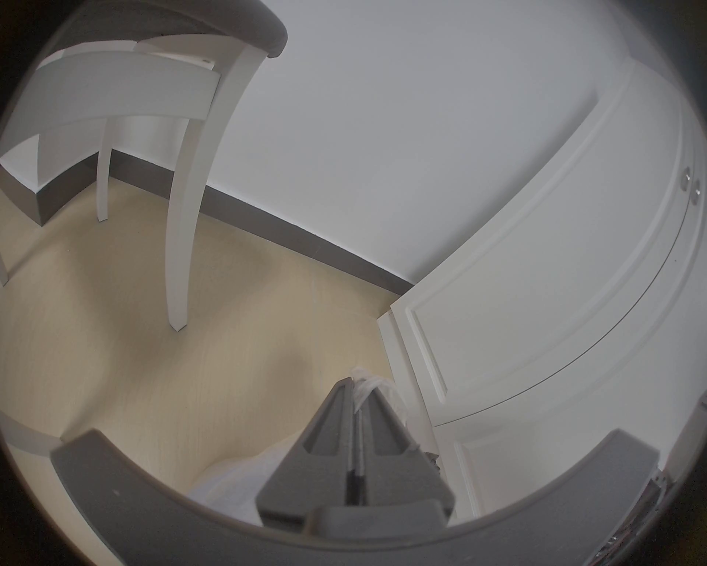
Prompt: Okay, point (505,388) versus point (316,239): which one's closer to the camera?
Response: point (505,388)

Prompt: How far is point (316,239) away from point (312,302) in centimetres?
Response: 22.3

Prompt: Is distance camera to point (186,266) smaller than 10 centimetres? (yes/no)
Response: no

